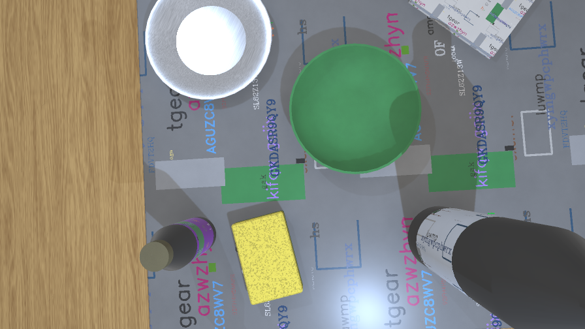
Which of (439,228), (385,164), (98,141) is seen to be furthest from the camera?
(98,141)

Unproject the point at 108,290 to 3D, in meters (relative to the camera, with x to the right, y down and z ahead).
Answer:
(-0.709, 0.485, 1.423)

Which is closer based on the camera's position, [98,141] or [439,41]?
[439,41]

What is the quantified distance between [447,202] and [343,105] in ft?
0.654

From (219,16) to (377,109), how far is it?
265 mm

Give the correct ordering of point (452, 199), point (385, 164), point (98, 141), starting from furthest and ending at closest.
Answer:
1. point (98, 141)
2. point (452, 199)
3. point (385, 164)

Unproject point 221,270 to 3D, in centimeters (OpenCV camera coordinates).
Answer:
(-10.1, 15.0, 52.3)

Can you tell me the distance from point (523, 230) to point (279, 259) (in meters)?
0.294

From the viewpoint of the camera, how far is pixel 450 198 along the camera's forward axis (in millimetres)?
517

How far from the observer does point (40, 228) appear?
144.4 cm

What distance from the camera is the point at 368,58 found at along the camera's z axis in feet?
1.646

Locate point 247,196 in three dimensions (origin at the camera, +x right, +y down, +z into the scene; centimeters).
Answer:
(-6.4, 4.5, 52.7)

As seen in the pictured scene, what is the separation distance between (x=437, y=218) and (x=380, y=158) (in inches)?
4.09

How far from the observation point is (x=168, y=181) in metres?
0.532

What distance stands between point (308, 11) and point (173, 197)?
33.2cm

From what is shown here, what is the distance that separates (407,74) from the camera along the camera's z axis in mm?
484

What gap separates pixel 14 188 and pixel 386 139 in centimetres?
155.5

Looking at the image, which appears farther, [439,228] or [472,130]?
[472,130]

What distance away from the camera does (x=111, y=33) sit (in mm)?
1470

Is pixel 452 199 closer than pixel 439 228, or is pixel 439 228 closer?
pixel 439 228

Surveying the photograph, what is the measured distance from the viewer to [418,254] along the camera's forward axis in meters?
0.477

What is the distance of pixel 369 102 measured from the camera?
52.3 cm

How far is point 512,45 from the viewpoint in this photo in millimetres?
523
